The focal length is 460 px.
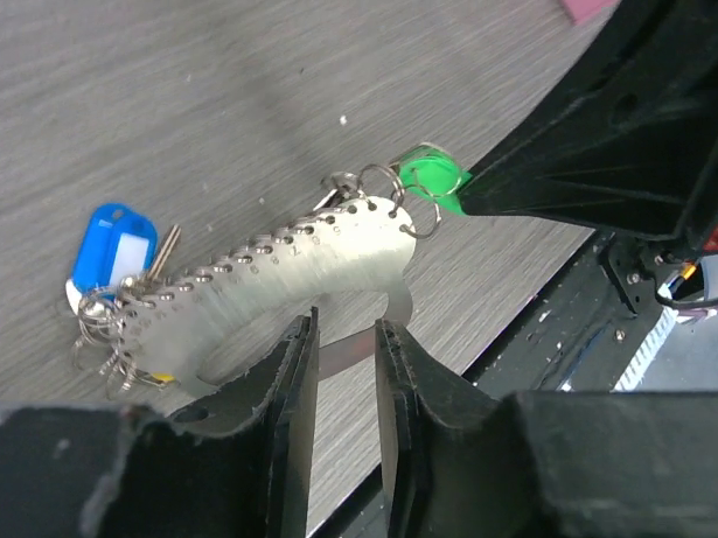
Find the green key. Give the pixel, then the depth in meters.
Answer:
(431, 175), 0.184 meters

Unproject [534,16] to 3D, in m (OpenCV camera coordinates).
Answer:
(0.157, -0.225, 0.406)

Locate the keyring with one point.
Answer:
[300, 274]

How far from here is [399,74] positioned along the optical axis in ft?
1.069

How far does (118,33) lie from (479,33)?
10.57 inches

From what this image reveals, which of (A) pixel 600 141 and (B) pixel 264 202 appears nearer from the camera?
(A) pixel 600 141

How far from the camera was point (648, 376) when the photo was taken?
1.385 feet

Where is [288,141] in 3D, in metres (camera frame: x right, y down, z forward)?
(-0.042, -0.077, 0.278)

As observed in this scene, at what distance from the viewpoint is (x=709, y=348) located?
18.86 inches

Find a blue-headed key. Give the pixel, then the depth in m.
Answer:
(116,247), 0.222 m

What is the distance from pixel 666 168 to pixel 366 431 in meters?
0.210

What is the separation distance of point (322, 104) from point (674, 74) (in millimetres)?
217

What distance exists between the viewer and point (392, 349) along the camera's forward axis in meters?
0.110

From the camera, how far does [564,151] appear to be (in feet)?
0.481

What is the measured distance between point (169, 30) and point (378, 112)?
0.136 m

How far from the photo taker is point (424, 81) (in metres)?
0.336

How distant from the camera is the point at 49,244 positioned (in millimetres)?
214

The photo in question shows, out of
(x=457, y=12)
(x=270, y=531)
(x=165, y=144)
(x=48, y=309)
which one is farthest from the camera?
(x=457, y=12)

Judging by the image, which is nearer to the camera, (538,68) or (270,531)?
(270,531)

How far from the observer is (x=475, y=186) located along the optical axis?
183 millimetres
